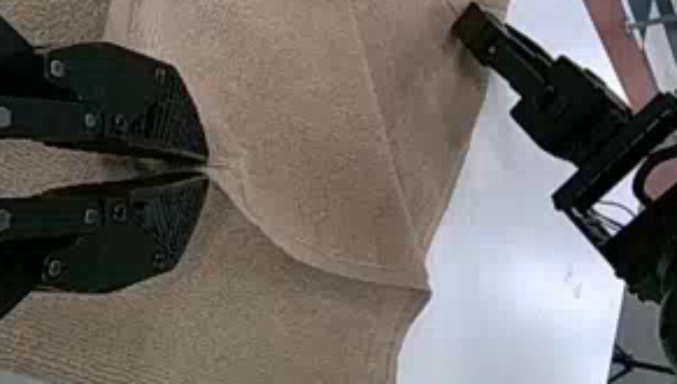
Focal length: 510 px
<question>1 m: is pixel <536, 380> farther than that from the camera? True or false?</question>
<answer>false</answer>
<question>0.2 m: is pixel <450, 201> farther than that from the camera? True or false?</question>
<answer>true</answer>
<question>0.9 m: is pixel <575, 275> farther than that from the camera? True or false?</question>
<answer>false</answer>
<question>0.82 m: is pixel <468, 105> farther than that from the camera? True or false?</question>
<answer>false</answer>
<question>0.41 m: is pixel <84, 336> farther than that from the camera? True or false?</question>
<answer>false</answer>
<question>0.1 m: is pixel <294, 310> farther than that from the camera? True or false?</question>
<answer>true</answer>
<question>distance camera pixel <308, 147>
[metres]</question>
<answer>0.300 m</answer>
